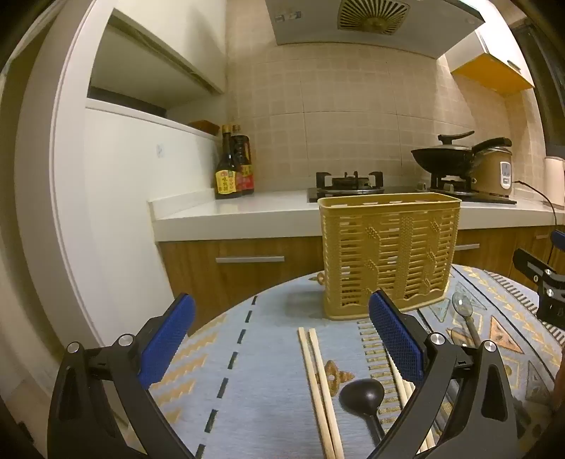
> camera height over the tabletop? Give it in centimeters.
18.8
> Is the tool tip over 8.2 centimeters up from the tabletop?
yep
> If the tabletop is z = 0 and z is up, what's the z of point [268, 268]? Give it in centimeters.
0.0
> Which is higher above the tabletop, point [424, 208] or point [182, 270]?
point [424, 208]
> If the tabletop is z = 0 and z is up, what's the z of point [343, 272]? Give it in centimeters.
6.9
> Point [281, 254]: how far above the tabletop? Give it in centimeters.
2.8
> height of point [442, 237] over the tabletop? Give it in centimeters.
10.2
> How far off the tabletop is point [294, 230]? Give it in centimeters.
7.8
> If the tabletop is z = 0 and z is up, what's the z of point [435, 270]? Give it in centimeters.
5.5
